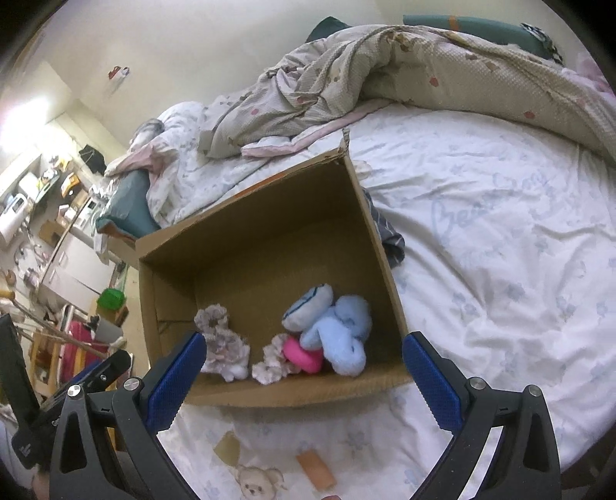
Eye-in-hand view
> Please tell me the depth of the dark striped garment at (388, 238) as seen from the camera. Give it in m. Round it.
0.27
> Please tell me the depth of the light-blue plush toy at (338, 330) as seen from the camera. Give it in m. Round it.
0.20
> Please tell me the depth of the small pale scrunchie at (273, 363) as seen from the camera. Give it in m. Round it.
0.24
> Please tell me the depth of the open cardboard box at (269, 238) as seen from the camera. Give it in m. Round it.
0.31
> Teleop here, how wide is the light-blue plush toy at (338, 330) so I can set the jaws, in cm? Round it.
7
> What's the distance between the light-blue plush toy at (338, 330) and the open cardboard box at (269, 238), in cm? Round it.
16
